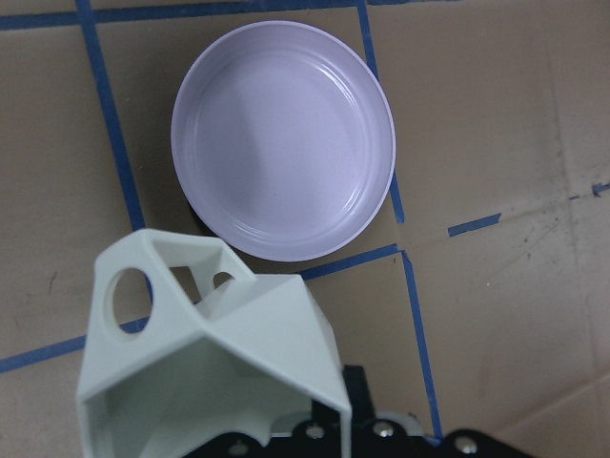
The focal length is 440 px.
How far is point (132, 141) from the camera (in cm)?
34.8
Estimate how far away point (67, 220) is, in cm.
33.5
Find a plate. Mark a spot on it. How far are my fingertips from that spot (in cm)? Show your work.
Where the fingertips would meet: pixel (341, 389), depth ≈ 16.0 cm
Plate: pixel (284, 143), depth ≈ 39.2 cm
Ahead = object depth − fingertip depth = 39.2 − 16.0 = 23.2 cm
Right of the fingertips ≈ -3.4 cm
Down from the fingertips ≈ -13.4 cm
Distance = √(ahead² + right² + down²) = √(23.2² + (-3.4)² + (-13.4)²) = 27.0 cm
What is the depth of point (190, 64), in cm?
36.1
